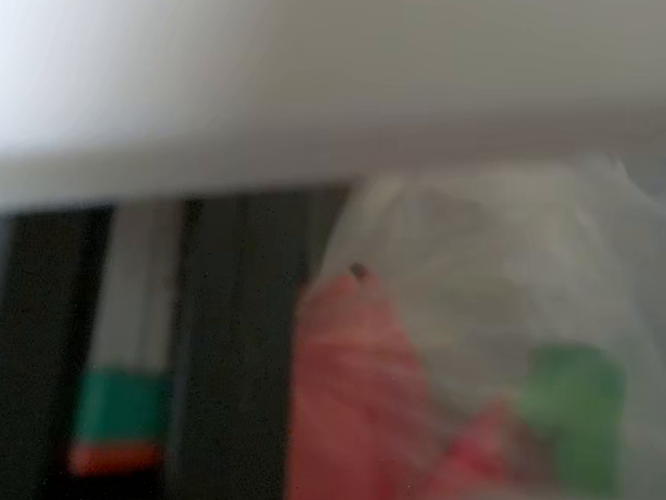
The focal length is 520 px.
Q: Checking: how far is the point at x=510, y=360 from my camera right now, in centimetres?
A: Approx. 17.1 cm
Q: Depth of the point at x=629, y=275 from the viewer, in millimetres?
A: Approx. 183 mm
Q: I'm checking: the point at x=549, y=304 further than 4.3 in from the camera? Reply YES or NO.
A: YES
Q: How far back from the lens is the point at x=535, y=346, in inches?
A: Approx. 6.8 in
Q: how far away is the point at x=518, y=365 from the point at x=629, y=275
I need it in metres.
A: Approx. 0.044 m
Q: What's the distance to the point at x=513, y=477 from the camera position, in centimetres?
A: Approx. 15.6 cm
